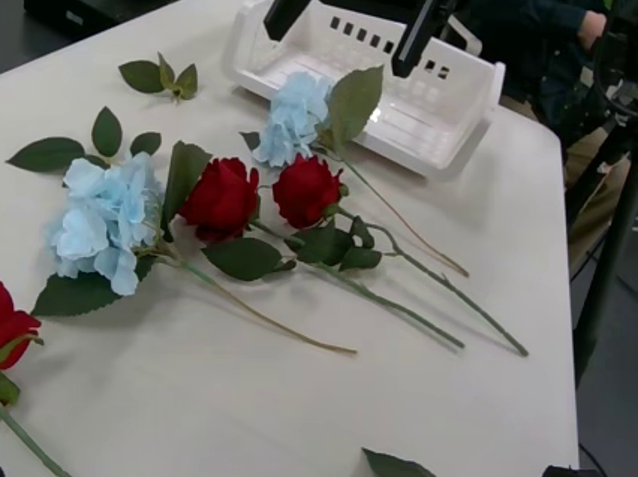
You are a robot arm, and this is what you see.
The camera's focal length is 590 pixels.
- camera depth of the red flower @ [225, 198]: 54.6 centimeters.
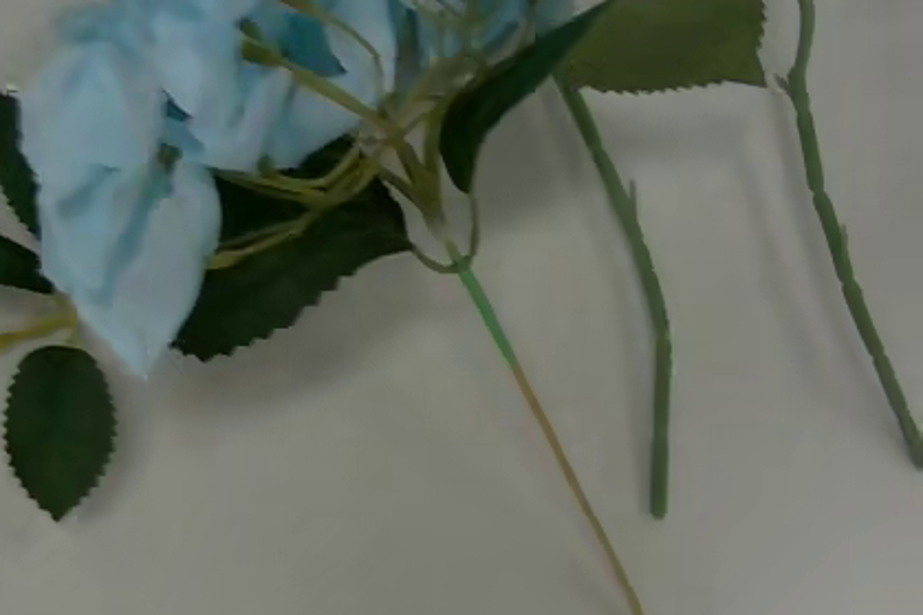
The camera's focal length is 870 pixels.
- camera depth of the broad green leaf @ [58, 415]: 23.1 centimeters.
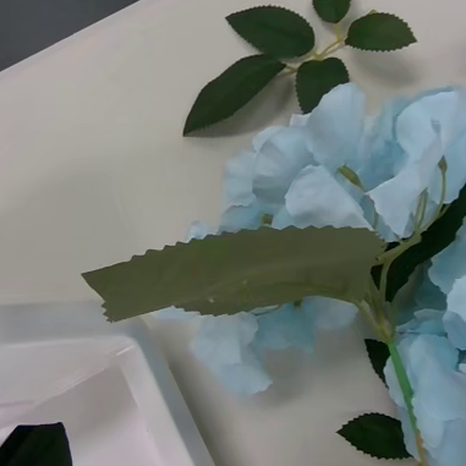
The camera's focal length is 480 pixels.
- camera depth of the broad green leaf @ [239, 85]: 30.2 centimeters.
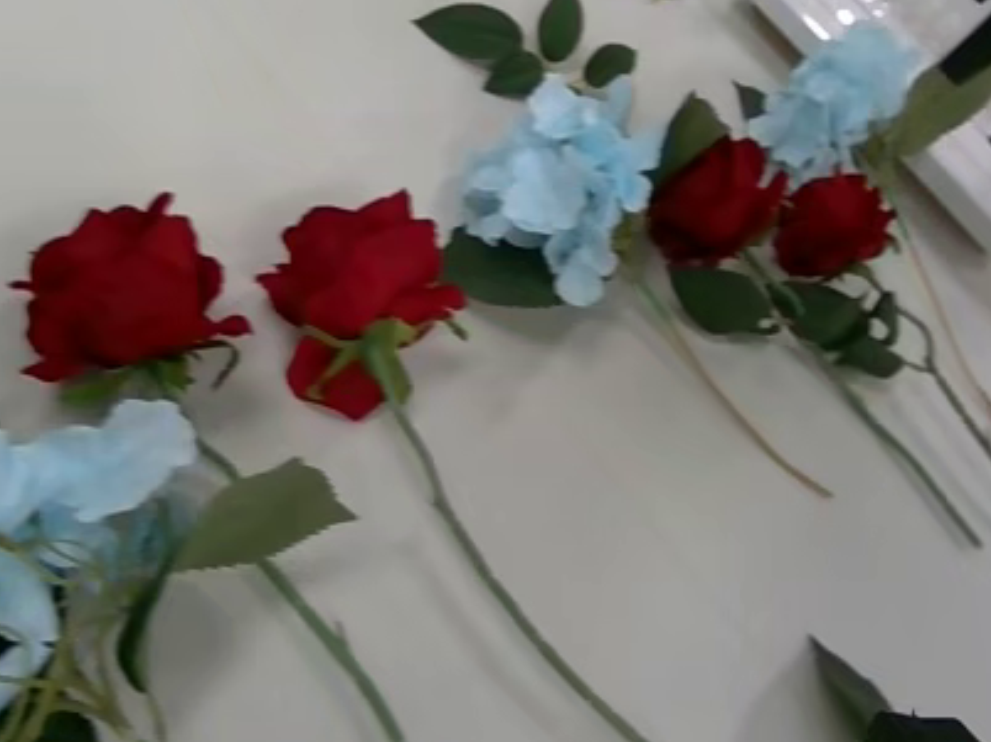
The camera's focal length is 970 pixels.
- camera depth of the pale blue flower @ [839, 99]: 67.6 centimeters.
